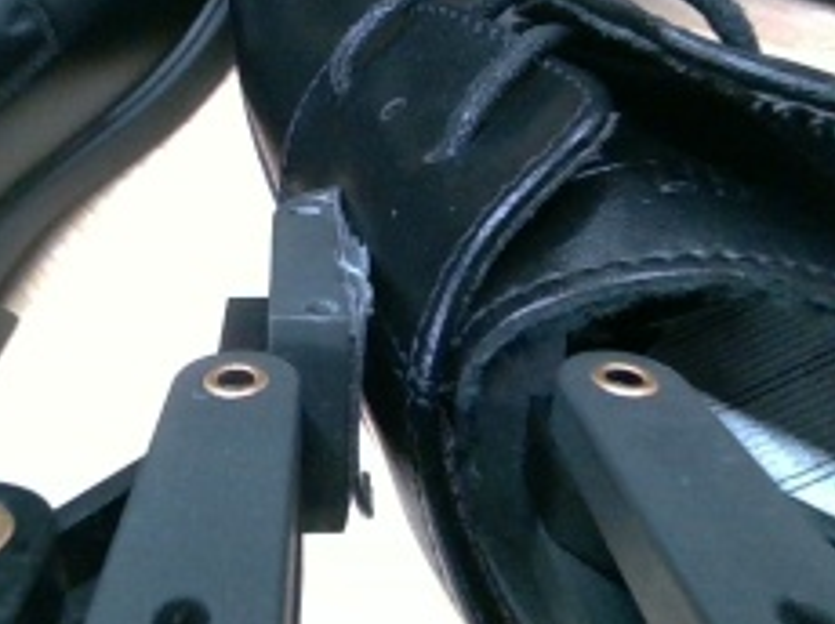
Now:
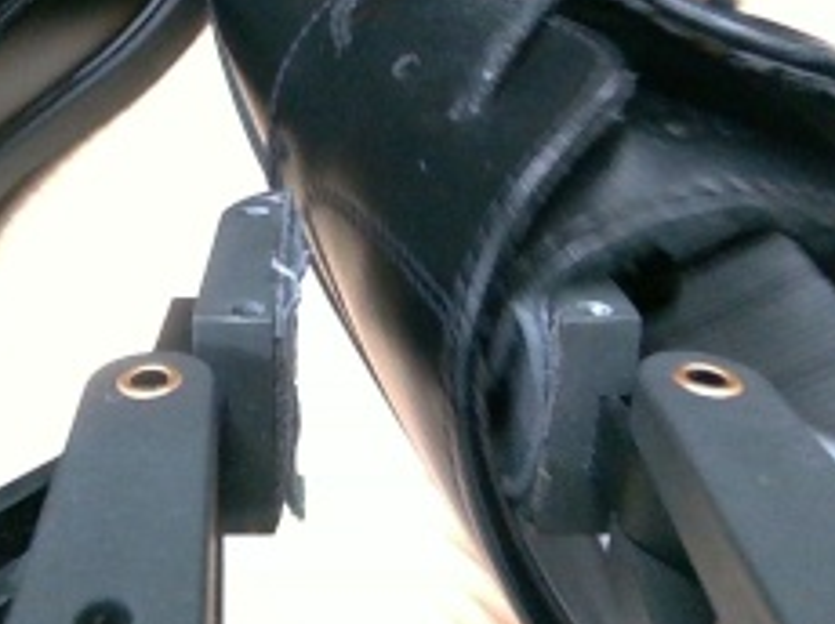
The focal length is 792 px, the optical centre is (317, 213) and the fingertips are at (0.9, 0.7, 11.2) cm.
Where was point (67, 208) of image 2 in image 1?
[103, 243]
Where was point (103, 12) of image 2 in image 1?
[134, 55]
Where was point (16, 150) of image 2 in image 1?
[50, 189]
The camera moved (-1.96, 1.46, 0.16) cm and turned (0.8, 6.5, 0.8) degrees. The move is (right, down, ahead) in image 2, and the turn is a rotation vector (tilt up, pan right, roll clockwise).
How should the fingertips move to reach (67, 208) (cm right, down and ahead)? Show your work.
In image 1: (103, 243)
Lens distortion: small
Without the rotation = (103, 243) rotated by (-0.8, -6.5, -0.8) degrees = (3, 259)
Disparity in x = 3 − 67 = -64 px
Pixels from centre = 3 − 317 = -314 px
Depth = (focal length × move right − pixels from centre × move ahead) / disparity = (792 × (-1.96) − (-314) × 0.16) / (-64) = (-1552.32 − (-50.24)) / (-64) = -1502.08 / (-64) = 23.5 cm
Right of the camera = (x − centre x) × depth / focal length = (67 − 317) × 23.5 / 792 = -7.4 cm
Down from the camera = (y − centre y) × depth / focal length = (208 − 213) × 23.5 / 792 = -0.1 cm
Offset = (right, down, depth) − fingertips = (-7.4, -0.1, 23.5) − (0.9, 0.7, 11.2) = (-8.3, -0.8, 12.3) cm
Between the fingers? no
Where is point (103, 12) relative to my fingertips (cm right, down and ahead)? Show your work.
In image 1: (134, 55)
Lens distortion: small
Without the rotation = (134, 55) rotated by (-0.8, -6.5, -0.8) degrees = (35, 65)
Disparity in x = 35 − 103 = -68 px
Pixels from centre = 35 − 317 = -282 px
Depth = (focal length × move right − pixels from centre × move ahead) / disparity = (792 × (-1.96) − (-282) × 0.16) / (-68) = (-1552.32 − (-45.12)) / (-68) = -1507.2 / (-68) = 22.2 cm
Right of the camera = (x − centre x) × depth / focal length = (103 − 317) × 22.2 / 792 = -6.0 cm
Down from the camera = (y − centre y) × depth / focal length = (12 − 213) × 22.2 / 792 = -5.6 cm
Offset = (right, down, depth) − fingertips = (-6.0, -5.6, 22.2) − (0.9, 0.7, 11.2) = (-6.9, -6.3, 11.0) cm
Between the fingers? no
